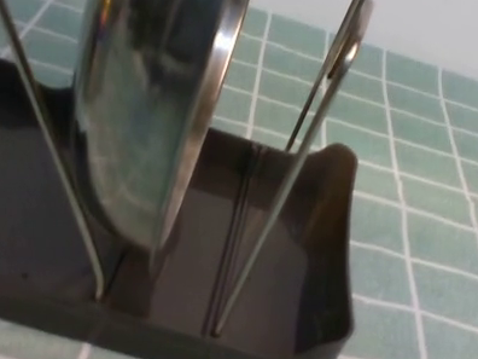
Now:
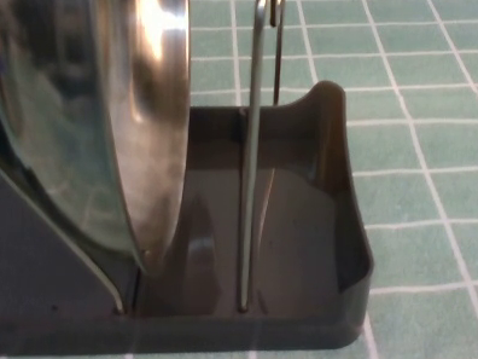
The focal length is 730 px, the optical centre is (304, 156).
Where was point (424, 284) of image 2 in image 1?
out of view
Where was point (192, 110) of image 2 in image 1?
[209, 130]
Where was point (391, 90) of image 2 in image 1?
[392, 172]
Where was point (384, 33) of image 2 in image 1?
[396, 118]
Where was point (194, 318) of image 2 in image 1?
[167, 327]
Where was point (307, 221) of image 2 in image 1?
[287, 269]
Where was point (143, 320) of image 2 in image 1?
[116, 313]
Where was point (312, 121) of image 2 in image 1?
[317, 176]
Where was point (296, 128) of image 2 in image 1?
[300, 178]
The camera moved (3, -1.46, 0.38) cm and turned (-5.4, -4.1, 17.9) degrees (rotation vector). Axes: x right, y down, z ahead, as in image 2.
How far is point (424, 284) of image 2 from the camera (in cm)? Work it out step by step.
In image 1: out of view, so can't triangulate
Depth ~ 35.0 cm
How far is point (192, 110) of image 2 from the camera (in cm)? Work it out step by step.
In image 1: (209, 130)
Lens distortion: small
Without the rotation = (209, 130) rotated by (5.4, 4.1, -17.9) degrees = (246, 85)
Shift in x = 246 - 192 = 54 px
Pixels from centre = 246 - 304 = -58 px
Depth = (focal length * move right - pixels from centre * move ahead) / shift = (730 * 3 - (-58) * 0.38) / 54 = (2190 - (-22.04)) / 54 = 2212.04 / 54 = 41.0 cm
